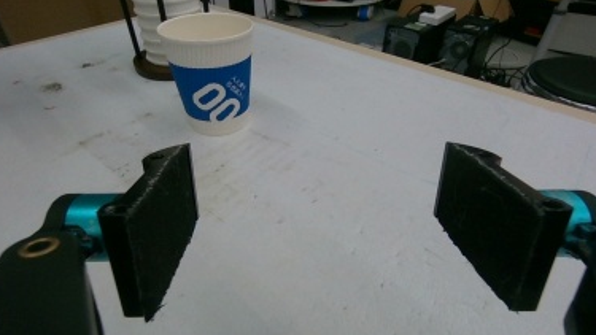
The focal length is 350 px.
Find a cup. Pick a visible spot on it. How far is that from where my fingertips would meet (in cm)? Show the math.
Where the fingertips would meet: at (316, 203), depth ≈ 11.2 cm
Cup: at (220, 45), depth ≈ 26.6 cm
Forward = object depth - fingertip depth = 26.6 - 11.2 = 15.4 cm
Right of the fingertips ≈ -6.2 cm
Down from the fingertips ≈ -11.4 cm
Total distance = √(forward² + right² + down²) = √(15.4² + (-6.2)² + (-11.4)²) = 20.1 cm
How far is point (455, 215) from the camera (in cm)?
10.0
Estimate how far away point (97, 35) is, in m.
0.544
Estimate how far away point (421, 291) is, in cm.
20.2
